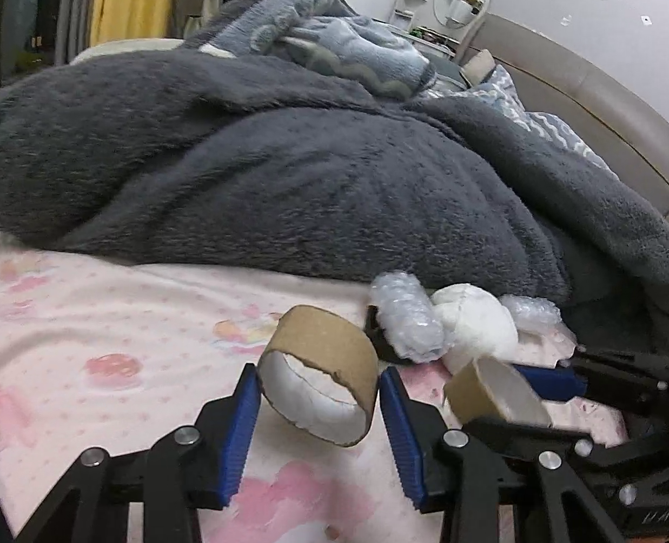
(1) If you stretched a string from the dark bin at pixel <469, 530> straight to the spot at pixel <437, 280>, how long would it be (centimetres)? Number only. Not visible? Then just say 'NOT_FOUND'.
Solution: NOT_FOUND
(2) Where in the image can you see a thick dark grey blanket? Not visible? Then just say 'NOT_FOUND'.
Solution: <267, 158>
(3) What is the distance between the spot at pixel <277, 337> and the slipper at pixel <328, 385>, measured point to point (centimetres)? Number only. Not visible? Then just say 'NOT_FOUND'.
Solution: NOT_FOUND
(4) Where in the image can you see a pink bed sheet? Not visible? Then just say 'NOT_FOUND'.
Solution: <116, 364>
